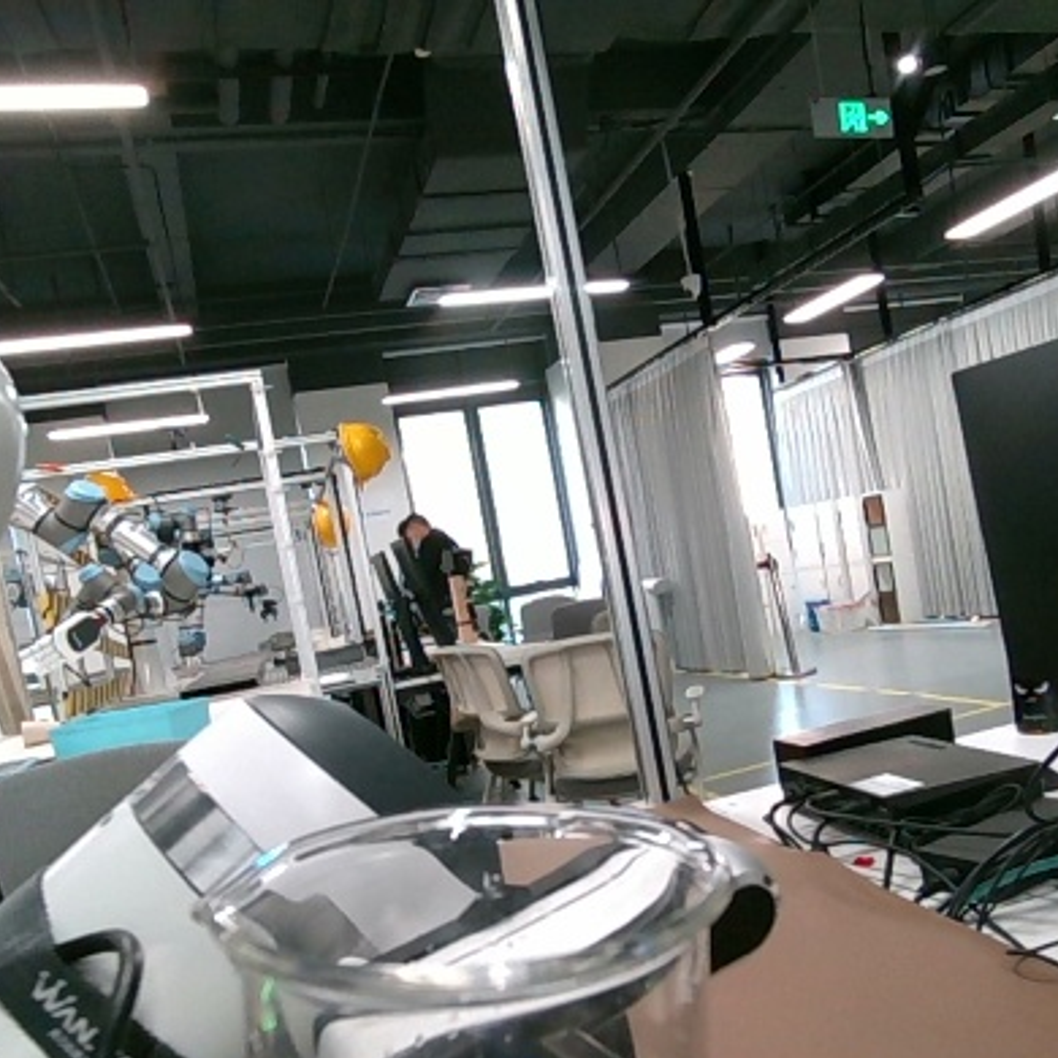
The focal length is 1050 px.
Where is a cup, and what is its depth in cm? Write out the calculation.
Location: (476, 977)
Edge pixels: (250, 1053), (701, 1053)
Apparent span = 701 - 250 = 451 px
Actual span ≈ 4.5 cm
Depth = focal length · actual span / apparent span = 1050 · 4.5 / 451 = 10.5 cm
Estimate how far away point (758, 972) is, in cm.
79.0
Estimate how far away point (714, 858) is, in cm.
12.2
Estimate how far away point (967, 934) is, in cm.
79.8
